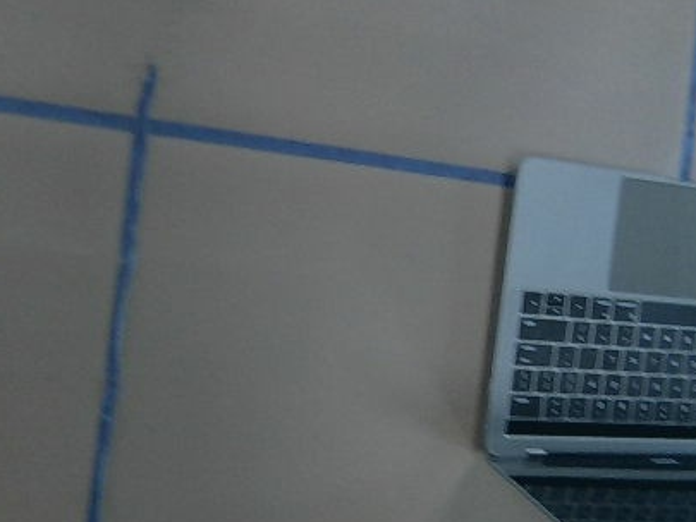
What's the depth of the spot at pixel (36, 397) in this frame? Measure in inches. It's about 18in away.
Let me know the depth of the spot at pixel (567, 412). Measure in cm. Estimated at 57cm.
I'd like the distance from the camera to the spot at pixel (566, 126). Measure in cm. Maybe 58cm.
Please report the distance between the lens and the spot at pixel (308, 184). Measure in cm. About 52cm.
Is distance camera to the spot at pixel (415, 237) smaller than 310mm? no
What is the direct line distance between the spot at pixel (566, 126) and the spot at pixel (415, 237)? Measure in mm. About 141mm, straight-line.
